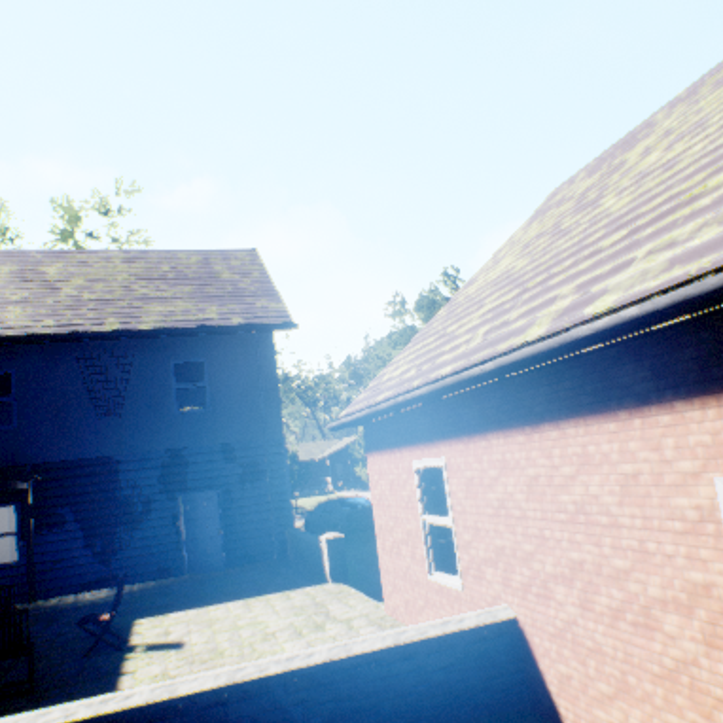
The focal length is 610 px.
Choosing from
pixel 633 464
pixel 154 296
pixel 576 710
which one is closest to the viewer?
pixel 633 464

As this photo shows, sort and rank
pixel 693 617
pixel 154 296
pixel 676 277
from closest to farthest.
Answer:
pixel 676 277 < pixel 693 617 < pixel 154 296

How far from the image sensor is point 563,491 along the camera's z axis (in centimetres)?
519

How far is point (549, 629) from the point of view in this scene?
18.0ft

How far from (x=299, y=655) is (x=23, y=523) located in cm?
1336

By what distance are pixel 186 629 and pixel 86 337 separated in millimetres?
9400

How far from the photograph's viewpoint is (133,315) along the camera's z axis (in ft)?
59.6

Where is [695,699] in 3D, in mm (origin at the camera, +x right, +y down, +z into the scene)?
(2231, 2257, 3958)

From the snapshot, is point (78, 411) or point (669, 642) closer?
point (669, 642)

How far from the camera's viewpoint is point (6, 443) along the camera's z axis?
52.8 ft

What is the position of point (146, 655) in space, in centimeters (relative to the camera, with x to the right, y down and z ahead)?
(-324, 447, 916)

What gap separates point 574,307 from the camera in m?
4.81

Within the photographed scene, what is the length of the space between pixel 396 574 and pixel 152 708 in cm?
491

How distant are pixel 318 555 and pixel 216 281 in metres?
11.0

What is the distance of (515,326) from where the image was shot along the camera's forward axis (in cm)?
585

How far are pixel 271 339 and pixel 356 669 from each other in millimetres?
13980

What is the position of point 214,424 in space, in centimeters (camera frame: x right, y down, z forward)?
(-427, 187, 1776)

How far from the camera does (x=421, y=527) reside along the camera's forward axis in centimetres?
819

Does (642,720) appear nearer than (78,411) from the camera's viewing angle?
Yes

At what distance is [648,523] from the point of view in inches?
168

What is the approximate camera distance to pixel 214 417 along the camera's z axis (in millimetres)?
17797

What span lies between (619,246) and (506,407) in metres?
1.82
